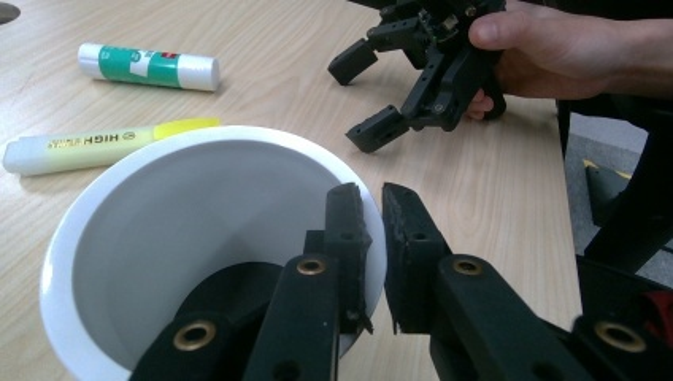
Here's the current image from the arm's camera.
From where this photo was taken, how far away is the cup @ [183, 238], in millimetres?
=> 143 mm
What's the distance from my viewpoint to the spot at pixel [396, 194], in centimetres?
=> 9.8 cm
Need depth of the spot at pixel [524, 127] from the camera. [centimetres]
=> 31.4 cm
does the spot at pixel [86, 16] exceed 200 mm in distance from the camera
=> yep
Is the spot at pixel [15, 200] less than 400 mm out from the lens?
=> yep
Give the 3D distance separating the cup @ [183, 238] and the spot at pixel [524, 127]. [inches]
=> 11.9 in
